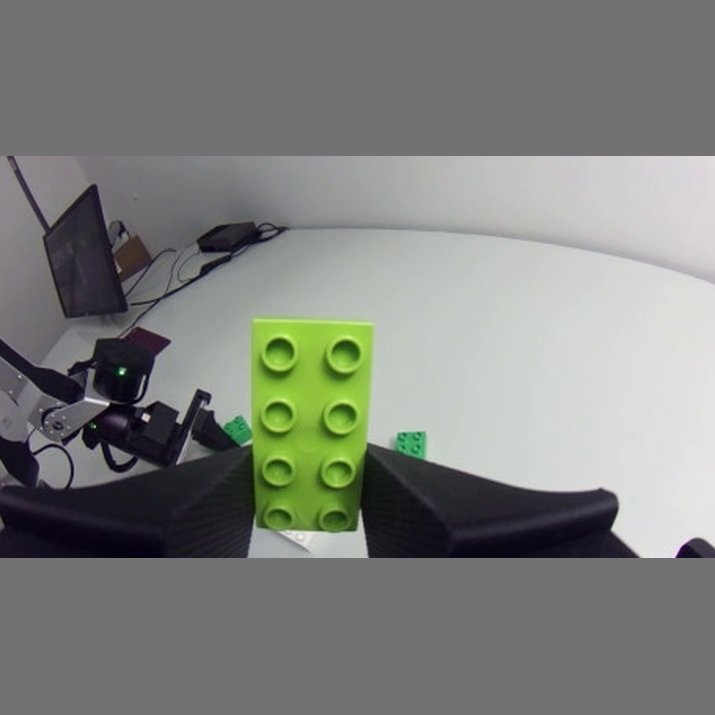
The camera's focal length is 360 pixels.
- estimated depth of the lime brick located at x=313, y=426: 96 millimeters
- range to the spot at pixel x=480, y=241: 689 millimeters
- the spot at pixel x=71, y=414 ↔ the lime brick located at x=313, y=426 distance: 339 millimeters
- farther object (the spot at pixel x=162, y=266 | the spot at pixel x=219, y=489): The spot at pixel x=162, y=266
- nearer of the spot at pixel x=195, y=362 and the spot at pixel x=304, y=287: The spot at pixel x=195, y=362
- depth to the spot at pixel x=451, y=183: 679 millimeters
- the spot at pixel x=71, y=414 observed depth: 281 millimeters
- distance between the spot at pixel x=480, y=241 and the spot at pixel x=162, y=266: 1187 millimeters
